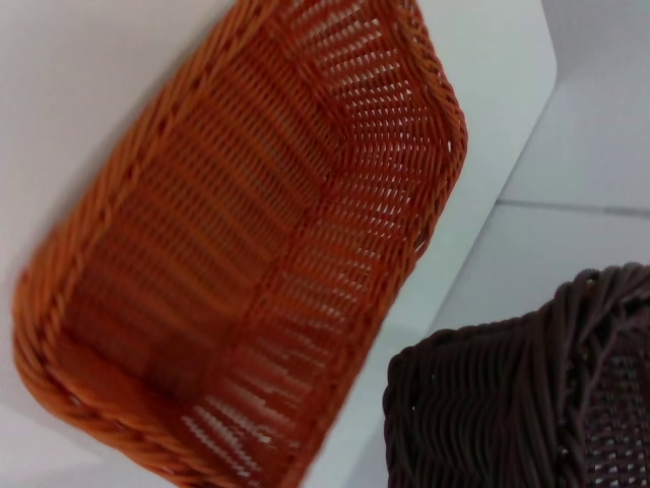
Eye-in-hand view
Q1. The point at [145, 321] vs the point at [345, 90], which is nearer the lens?
A1. The point at [145, 321].

Q2. How much distance separates the camera from the point at [155, 244]? A rough figure will do.
A2. 14 inches.

Q3. From this vantage point, how far off is the point at [29, 455]? A rough figure will do.
A3. 13 inches.

